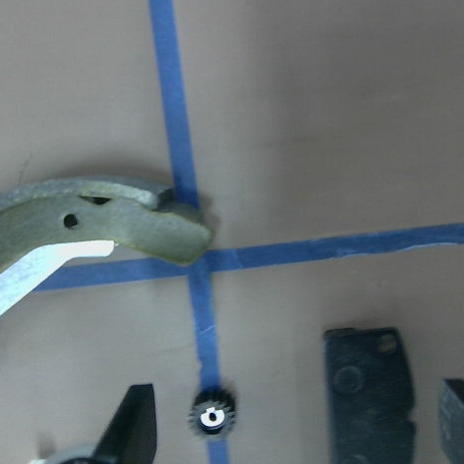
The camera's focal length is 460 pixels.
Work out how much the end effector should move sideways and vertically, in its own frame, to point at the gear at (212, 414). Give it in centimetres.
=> 3.4 to the left; 3.7 down
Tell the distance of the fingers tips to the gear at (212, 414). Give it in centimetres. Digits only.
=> 7.3
